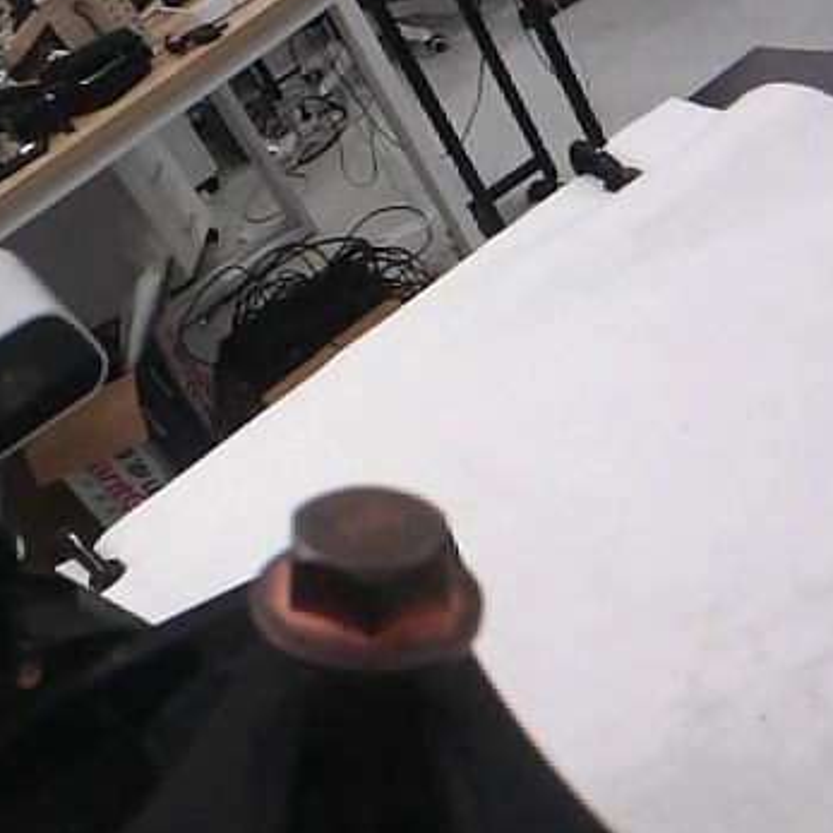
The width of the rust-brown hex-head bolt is 1.9 cm.
